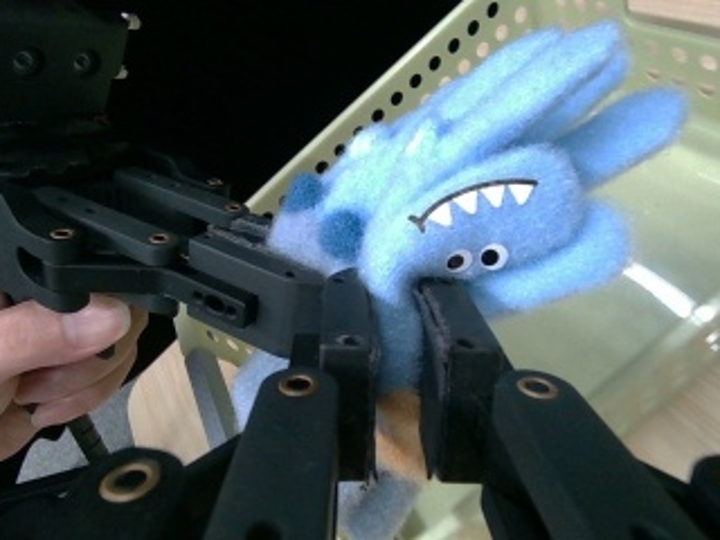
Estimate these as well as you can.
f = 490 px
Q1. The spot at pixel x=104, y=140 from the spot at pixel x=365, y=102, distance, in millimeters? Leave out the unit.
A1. 155

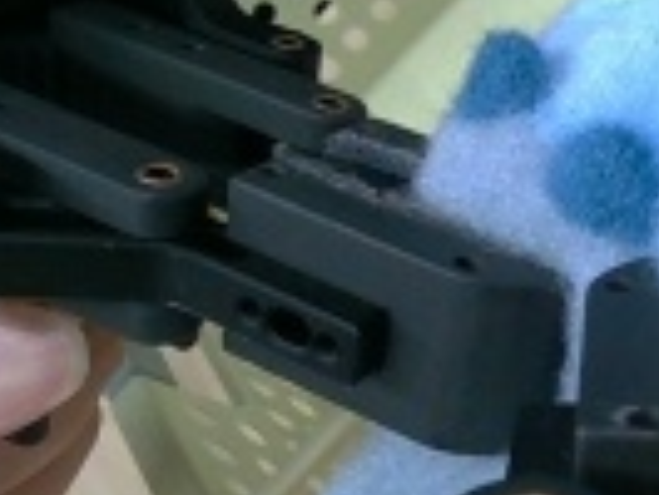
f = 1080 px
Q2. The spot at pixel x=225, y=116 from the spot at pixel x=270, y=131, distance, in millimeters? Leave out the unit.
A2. 9

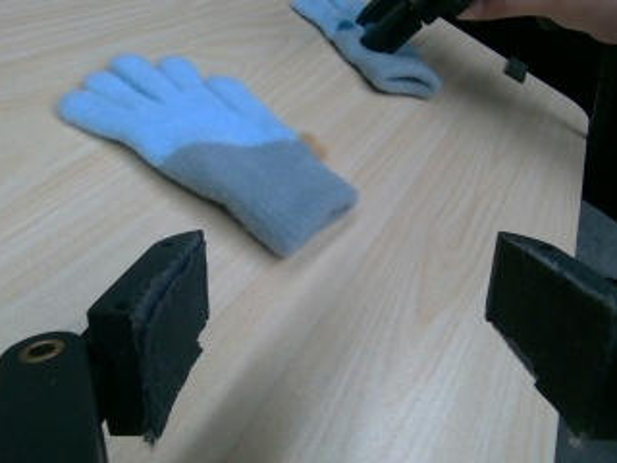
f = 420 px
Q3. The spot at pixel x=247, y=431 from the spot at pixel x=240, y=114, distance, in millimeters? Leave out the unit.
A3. 144

